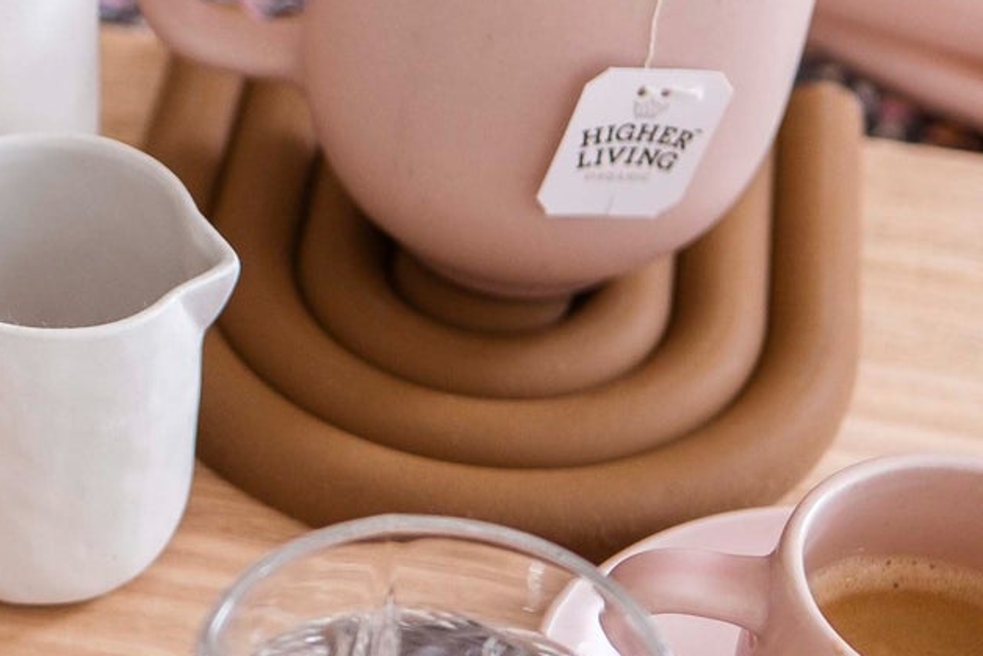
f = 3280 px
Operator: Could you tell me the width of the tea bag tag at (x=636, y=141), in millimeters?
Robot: 29 millimeters.
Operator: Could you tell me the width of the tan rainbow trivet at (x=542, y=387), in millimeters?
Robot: 131 millimeters.
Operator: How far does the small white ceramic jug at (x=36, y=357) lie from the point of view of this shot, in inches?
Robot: 23.5 inches.
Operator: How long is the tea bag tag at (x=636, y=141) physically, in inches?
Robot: 1.7 inches.
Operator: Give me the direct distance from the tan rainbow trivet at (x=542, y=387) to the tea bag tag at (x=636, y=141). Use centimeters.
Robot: 6.5 centimeters.
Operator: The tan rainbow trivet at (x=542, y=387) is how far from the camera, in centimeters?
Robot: 67.5 centimeters.
